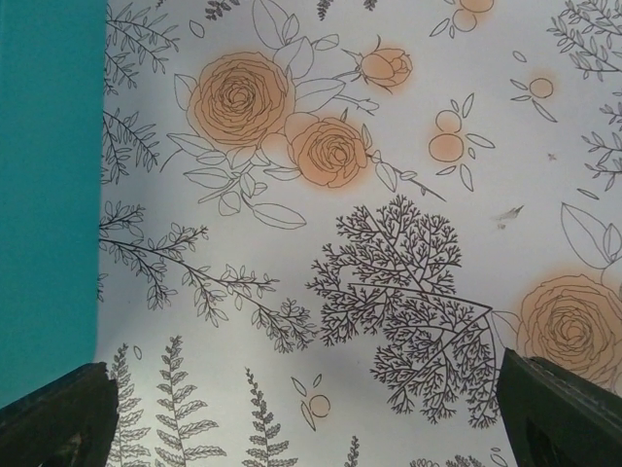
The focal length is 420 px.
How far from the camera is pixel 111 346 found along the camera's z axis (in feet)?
0.491

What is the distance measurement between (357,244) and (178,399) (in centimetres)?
8.4

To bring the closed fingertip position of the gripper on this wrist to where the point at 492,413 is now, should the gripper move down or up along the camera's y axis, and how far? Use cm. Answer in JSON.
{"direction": "down", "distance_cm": 2.5}

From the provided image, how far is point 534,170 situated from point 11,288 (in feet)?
0.559

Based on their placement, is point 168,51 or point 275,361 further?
point 168,51

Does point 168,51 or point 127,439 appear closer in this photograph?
point 127,439

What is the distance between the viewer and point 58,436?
75mm

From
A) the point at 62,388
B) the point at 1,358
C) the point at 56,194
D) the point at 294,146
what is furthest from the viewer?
the point at 294,146

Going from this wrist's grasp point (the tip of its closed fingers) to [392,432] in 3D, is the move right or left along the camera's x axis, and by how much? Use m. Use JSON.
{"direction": "right", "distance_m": 0.026}

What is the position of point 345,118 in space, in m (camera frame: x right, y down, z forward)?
(0.013, -0.043, 0.158)

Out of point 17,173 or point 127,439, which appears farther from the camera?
point 127,439

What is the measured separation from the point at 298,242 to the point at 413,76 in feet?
0.252

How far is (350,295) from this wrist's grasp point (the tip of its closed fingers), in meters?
0.056

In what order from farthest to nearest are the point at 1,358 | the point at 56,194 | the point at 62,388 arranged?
1. the point at 56,194
2. the point at 1,358
3. the point at 62,388

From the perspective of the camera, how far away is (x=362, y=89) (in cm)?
15.9

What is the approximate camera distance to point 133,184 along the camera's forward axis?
15.9 centimetres

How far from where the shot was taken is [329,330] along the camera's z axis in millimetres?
146

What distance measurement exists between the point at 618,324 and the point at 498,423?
53mm

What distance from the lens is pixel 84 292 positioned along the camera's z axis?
0.144 metres

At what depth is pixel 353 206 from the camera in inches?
6.01

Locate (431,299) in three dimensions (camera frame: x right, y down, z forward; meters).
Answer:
(0.042, 0.023, 0.146)

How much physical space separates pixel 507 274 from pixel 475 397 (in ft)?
0.142

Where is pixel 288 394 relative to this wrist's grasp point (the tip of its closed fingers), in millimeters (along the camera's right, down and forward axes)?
(-9, 21, 49)

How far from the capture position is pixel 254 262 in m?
0.152

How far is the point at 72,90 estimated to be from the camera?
143 mm

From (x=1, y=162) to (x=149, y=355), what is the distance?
7.8 cm

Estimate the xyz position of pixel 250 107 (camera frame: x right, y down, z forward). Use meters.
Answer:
(-0.023, -0.048, 0.161)
